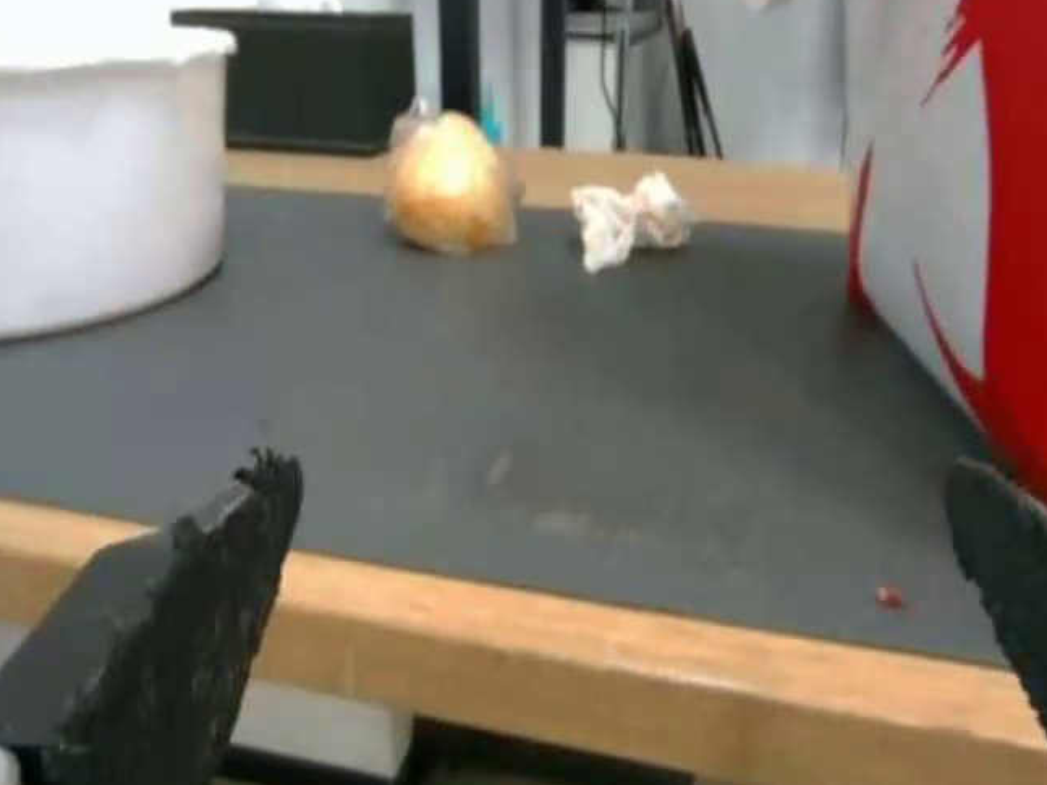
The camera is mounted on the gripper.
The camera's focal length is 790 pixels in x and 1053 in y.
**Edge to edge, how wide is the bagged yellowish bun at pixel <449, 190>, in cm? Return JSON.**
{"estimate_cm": 7.4}

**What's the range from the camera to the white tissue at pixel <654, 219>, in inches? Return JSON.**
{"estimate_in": 19.4}

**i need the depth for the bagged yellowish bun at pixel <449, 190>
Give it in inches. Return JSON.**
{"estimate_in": 18.6}

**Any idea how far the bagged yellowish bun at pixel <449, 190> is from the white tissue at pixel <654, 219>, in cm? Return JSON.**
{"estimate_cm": 12.7}

